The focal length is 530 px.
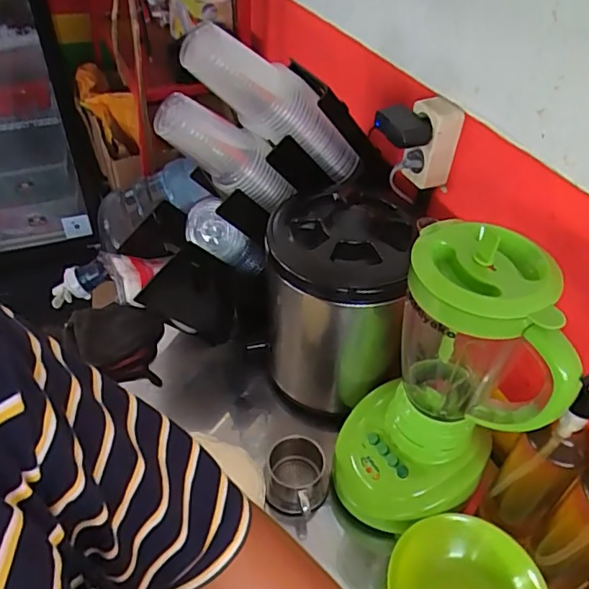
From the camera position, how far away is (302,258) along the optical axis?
65.5cm

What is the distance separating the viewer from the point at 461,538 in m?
0.627

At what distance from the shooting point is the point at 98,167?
59.13 inches

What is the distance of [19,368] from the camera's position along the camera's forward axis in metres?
0.234

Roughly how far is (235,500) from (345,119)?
55.3 centimetres

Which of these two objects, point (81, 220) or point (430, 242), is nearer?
point (430, 242)

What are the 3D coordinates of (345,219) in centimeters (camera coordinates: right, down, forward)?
(6.8, -10.0, 71.4)

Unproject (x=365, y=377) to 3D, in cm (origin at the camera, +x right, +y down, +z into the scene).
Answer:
(9.9, 11.6, 74.4)

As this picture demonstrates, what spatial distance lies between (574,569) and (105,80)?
151.9 centimetres

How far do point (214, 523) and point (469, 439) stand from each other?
387 millimetres

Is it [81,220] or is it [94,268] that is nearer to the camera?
[94,268]

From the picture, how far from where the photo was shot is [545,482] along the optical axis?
0.586 meters

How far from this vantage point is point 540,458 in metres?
0.560

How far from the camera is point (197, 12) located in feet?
3.558

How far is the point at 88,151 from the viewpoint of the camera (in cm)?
147.9

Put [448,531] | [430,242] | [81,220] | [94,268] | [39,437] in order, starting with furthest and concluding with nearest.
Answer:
[81,220]
[94,268]
[448,531]
[430,242]
[39,437]

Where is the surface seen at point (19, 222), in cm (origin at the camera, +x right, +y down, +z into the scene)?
(-86.4, -22.8, 167.9)

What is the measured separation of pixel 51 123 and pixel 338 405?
1.226 m

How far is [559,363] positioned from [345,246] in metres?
0.273

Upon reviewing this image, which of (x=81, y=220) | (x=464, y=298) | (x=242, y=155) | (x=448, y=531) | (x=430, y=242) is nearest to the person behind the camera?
(x=464, y=298)

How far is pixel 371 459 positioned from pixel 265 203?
0.381 metres

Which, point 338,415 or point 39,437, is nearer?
point 39,437

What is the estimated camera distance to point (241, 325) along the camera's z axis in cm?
78.8
